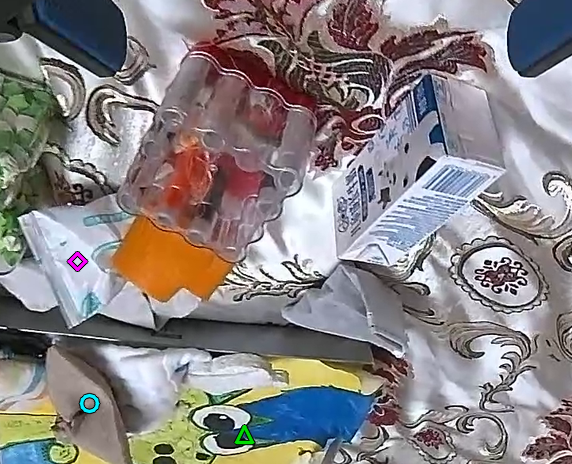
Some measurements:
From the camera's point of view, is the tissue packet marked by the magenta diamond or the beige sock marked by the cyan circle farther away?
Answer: The beige sock lies farther out.
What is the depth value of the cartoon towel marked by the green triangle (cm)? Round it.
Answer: It's roughly 58cm from the lens.
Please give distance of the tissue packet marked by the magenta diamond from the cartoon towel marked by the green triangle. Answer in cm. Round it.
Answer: My estimate is 32cm.
